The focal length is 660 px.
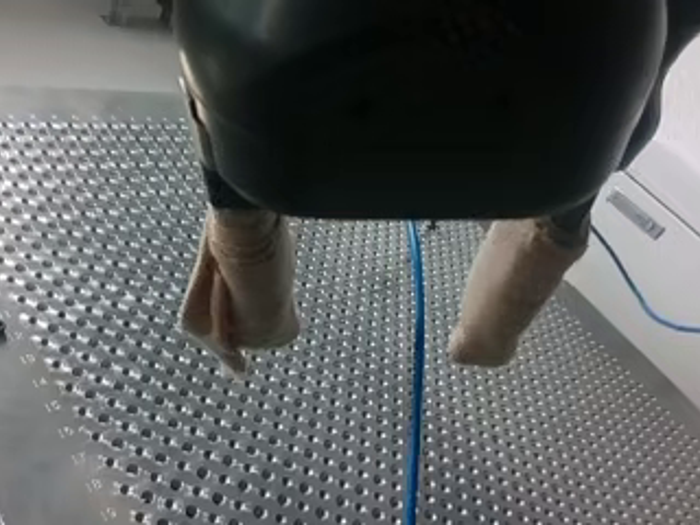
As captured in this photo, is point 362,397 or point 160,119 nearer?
point 362,397

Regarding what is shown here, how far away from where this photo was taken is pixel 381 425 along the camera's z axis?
533 mm

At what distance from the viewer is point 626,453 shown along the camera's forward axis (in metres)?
0.66

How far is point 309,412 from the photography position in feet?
1.67

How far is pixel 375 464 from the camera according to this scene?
0.50m

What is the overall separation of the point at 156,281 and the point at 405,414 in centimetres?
23.4

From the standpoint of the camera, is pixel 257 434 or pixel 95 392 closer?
pixel 95 392

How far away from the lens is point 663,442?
0.70m

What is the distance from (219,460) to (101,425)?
0.260 feet

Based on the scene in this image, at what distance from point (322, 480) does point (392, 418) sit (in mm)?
95

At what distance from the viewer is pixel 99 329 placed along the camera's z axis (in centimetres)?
47.8

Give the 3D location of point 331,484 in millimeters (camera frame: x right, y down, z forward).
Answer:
(-13, 158, 468)

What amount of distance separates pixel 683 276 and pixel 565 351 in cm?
57.0

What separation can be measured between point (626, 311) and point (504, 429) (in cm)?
70.7

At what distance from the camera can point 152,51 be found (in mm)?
2210

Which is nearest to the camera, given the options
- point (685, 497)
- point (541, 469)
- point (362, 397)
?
point (362, 397)

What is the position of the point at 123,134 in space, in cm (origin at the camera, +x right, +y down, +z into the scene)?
(-22.5, -12.7, 66.5)

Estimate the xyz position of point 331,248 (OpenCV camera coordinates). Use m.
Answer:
(-0.019, -0.015, 0.686)

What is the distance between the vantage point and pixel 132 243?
557 millimetres

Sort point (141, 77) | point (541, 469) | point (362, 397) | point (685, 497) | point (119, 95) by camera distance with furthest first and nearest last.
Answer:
point (141, 77)
point (119, 95)
point (685, 497)
point (541, 469)
point (362, 397)

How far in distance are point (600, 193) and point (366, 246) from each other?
0.76 meters

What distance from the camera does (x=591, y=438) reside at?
2.126 ft

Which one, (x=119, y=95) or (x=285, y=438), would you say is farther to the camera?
(x=119, y=95)
